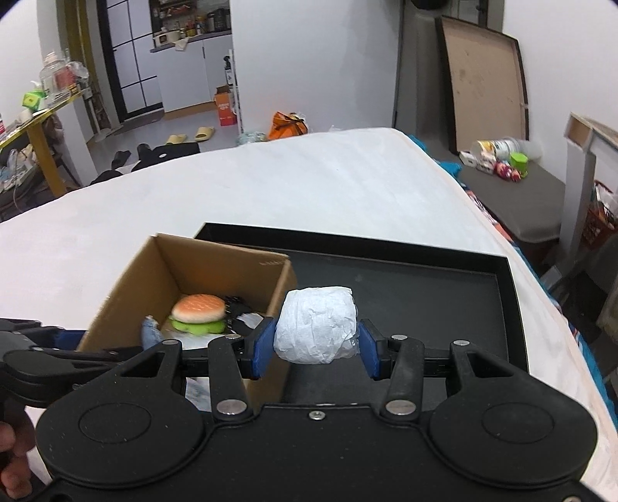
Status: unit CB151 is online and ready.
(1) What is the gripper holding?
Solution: The gripper is holding a crumpled white object.
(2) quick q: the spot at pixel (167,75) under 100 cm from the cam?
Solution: No.
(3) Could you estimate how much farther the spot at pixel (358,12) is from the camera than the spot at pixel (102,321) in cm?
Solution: About 86.8 cm.
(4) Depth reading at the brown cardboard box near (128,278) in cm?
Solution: About 21.5 cm.
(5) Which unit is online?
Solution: Unit CB151 is online.
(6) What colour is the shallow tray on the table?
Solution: The shallow tray is black.
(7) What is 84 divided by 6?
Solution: It is 14
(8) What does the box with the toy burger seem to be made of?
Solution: Brown cardboard
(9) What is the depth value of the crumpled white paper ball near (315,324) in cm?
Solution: About 12.2 cm.
